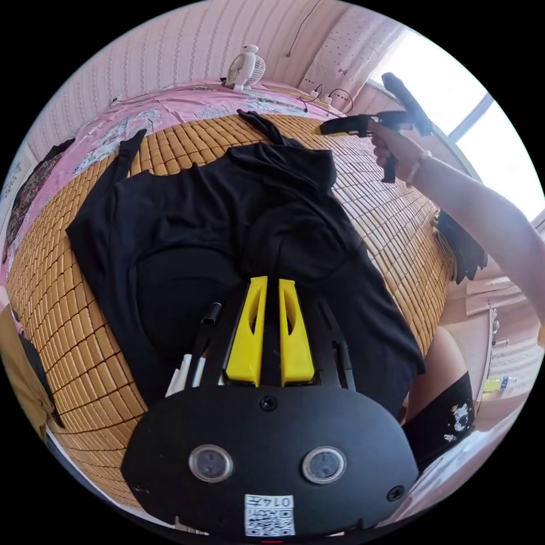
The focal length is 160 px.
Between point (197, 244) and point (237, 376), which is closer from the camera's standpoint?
point (237, 376)

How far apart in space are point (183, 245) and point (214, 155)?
196mm

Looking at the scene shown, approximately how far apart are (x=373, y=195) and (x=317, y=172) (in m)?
0.18

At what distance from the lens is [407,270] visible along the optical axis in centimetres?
25.6

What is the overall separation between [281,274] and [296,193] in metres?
0.13

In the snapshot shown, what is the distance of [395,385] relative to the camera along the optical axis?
171 millimetres

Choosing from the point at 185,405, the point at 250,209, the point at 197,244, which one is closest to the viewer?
the point at 185,405

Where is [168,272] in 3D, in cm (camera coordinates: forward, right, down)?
(13.3, -10.2, -0.5)

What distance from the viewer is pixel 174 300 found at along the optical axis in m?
0.12

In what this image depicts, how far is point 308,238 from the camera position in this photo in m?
0.19

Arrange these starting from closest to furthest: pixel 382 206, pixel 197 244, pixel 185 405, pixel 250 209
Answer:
pixel 185 405
pixel 197 244
pixel 250 209
pixel 382 206

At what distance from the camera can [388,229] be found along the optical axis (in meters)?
0.27

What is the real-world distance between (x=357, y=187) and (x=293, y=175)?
0.581 ft

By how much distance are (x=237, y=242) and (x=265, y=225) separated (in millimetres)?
38

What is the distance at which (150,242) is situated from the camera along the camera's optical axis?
0.14m

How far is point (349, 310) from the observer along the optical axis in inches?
7.04

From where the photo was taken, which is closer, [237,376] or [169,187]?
[237,376]

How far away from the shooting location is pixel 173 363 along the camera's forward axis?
0.381ft

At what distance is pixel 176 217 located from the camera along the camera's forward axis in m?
0.17

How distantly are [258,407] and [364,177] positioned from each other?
468mm

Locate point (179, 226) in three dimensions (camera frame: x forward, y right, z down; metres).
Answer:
(0.165, -0.114, -0.061)

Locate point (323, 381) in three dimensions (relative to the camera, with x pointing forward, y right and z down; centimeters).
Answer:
(5.6, 2.0, 4.3)

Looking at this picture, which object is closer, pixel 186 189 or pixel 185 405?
pixel 185 405
